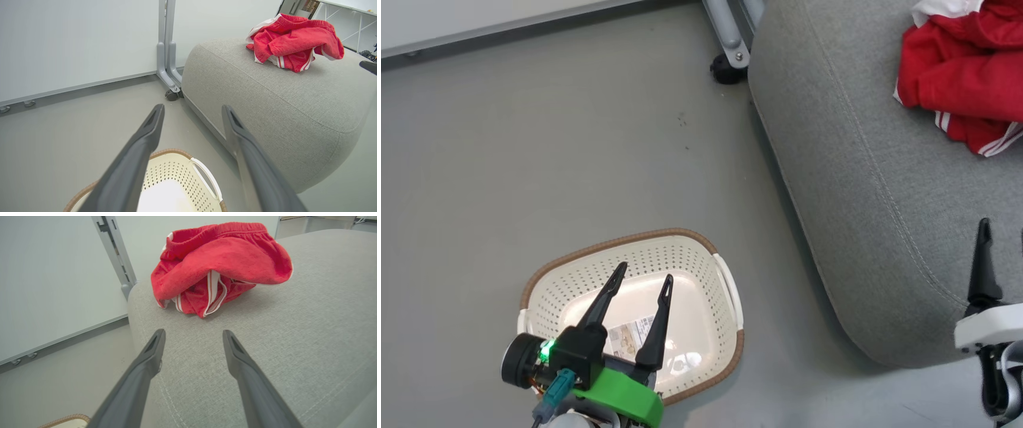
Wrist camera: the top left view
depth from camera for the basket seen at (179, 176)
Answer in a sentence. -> As far as I can tell, the basket seen at (179, 176) is 43.0 cm from the camera.
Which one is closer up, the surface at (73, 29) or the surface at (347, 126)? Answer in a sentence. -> Of the surface at (73, 29) and the surface at (347, 126), the shallower in depth is the surface at (347, 126).
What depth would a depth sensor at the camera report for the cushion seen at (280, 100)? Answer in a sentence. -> The cushion seen at (280, 100) lies at roughly 33.7 cm from the camera.
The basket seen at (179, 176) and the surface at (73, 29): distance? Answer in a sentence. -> The Euclidean distance from the basket seen at (179, 176) to the surface at (73, 29) measures 62.5 cm.
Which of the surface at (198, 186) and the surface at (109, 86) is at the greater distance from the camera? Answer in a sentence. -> In terms of distance to the camera, between the surface at (198, 186) and the surface at (109, 86) the larger belongs to the surface at (109, 86).
